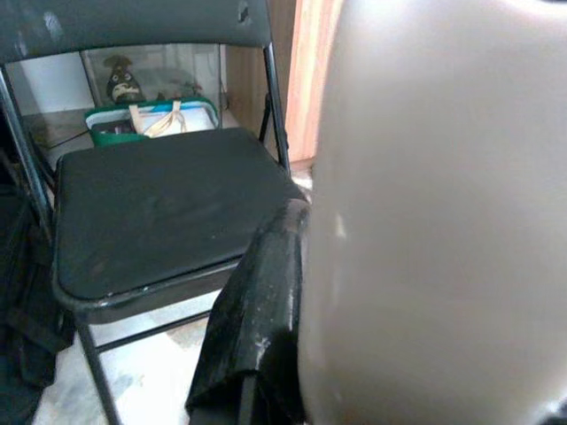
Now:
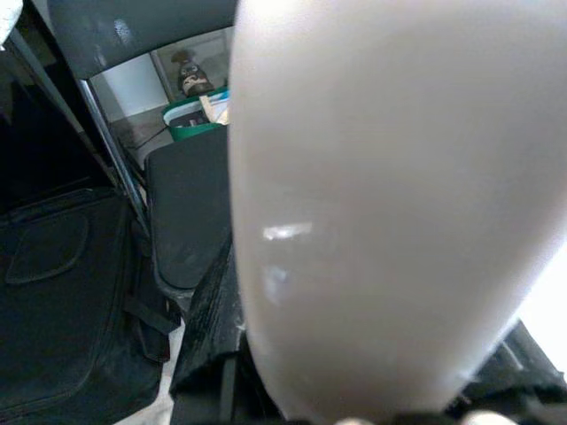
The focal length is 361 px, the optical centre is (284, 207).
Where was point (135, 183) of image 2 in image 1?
[43, 184]
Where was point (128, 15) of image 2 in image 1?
[64, 10]
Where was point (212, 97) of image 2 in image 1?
[142, 109]
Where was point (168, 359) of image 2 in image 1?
[52, 384]
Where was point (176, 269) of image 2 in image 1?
[79, 278]
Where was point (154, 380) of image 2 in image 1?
[29, 408]
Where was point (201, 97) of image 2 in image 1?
[131, 107]
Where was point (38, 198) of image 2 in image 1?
out of view
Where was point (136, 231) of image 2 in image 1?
[36, 236]
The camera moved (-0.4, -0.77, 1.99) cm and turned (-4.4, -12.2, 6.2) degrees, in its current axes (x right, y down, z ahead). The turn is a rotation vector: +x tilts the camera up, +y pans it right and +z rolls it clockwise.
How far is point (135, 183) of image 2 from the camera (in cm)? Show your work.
Match in image 1: (43, 184)
Lens distortion: small
With the camera's turn undone = (43, 184) rotated by (4.4, 12.2, -6.2) degrees = (138, 180)
Disparity in x = 138 − 135 = 3 px, too small to triangulate
Depth ≈ 62.0 cm
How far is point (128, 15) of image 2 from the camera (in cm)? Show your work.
Match in image 1: (64, 10)
Lens distortion: small
With the camera's turn undone = (64, 10) rotated by (4.4, 12.2, -6.2) degrees = (133, 15)
Disparity in x = 133 − 128 = 5 px, too small to triangulate
Depth ≈ 54.1 cm
